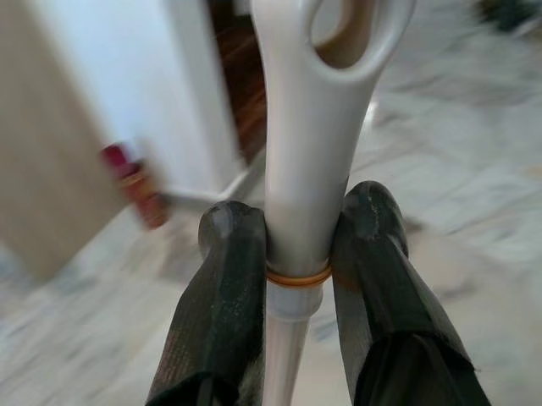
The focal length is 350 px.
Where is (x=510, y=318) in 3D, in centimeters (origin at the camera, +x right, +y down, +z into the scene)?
(59.2, 29.4, 86.3)

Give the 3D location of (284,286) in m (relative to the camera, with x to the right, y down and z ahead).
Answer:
(0.003, 0.024, 0.099)

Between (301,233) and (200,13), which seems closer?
(301,233)

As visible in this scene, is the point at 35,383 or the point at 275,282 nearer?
the point at 275,282

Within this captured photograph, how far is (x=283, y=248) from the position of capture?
0.303 ft

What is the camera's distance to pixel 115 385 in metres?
0.863

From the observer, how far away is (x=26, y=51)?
95.8 centimetres

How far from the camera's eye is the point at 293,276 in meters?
0.098

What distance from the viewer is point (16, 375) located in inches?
36.32

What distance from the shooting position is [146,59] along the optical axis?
3.126 ft

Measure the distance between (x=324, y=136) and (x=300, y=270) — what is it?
4.2cm

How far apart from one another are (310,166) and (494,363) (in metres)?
1.004

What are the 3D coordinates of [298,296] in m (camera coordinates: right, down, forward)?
(0.007, 0.029, 0.104)

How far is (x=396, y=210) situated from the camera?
0.314 feet

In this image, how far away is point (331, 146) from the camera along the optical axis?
7.2 centimetres

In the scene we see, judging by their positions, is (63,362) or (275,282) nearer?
(275,282)

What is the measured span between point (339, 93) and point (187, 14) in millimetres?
966

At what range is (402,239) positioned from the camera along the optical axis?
0.084 metres

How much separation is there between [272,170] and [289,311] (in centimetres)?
5.2

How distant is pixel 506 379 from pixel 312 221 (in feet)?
3.293

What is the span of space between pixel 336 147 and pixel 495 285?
1035 millimetres
